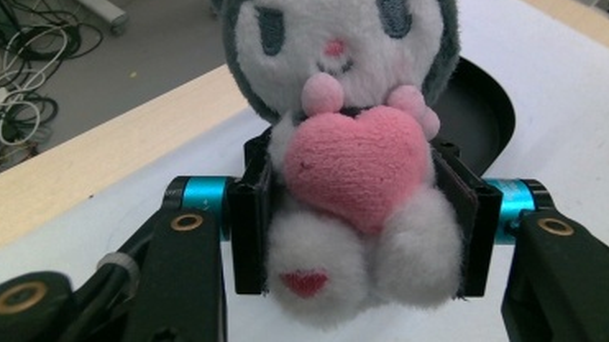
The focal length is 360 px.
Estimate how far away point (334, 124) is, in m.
0.061
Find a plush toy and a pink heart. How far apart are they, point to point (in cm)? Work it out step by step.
Plush toy: at (338, 13), depth ≈ 6.4 cm
Pink heart: at (355, 158), depth ≈ 6.0 cm
Difference in the image plane ≈ 2.6 cm
Depth difference = 6.4 - 6.0 = 0.4 cm
Total distance = √(difference in the image plane² + depth difference²) = √(2.6² + 0.4²) = 2.6 cm
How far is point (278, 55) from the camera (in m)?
0.068
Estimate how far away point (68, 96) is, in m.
1.196
